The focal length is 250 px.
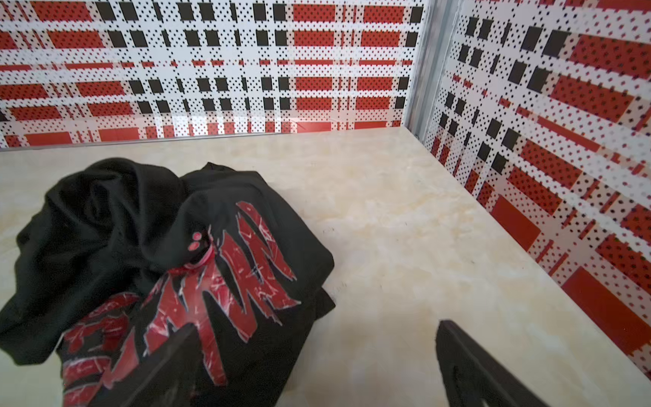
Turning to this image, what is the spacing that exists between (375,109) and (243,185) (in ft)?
1.27

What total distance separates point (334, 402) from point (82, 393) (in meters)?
0.14

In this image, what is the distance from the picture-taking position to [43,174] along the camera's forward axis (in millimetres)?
336

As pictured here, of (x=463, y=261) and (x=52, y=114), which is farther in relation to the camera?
(x=52, y=114)

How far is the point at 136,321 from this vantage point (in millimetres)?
127

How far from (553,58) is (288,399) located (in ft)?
1.25

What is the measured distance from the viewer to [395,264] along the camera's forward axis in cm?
24.6

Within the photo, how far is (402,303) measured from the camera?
217mm

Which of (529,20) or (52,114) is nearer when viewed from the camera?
(529,20)

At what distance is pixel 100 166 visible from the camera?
163 mm

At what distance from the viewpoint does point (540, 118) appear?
0.28 meters

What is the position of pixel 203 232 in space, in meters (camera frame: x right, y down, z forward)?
(-0.074, 0.016, 0.153)

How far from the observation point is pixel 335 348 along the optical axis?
190mm

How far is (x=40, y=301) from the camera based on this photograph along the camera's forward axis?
151 mm

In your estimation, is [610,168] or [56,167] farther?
[56,167]

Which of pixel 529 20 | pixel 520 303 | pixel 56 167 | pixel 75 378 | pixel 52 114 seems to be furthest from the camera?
pixel 52 114

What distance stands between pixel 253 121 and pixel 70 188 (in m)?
0.36

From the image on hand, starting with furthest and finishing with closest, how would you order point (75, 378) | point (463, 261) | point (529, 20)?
point (529, 20), point (463, 261), point (75, 378)

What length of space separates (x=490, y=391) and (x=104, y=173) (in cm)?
21.7

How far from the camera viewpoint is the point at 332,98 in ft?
1.56

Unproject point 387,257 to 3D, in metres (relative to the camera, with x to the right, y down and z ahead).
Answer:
(0.061, 0.049, 0.252)

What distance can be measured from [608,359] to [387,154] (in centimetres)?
29.7

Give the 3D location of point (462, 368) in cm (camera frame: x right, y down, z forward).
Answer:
(4.2, 4.7, 8.0)
